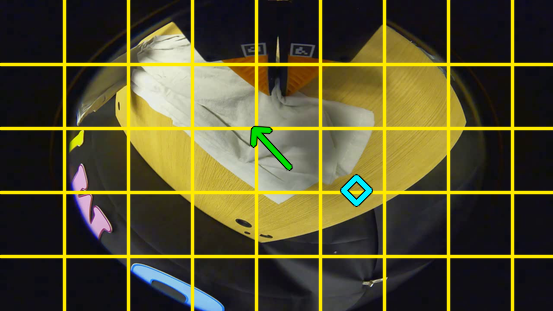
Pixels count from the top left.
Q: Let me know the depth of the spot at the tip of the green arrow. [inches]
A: 6.7 inches.
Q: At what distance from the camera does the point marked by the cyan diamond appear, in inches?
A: 7.7 inches.
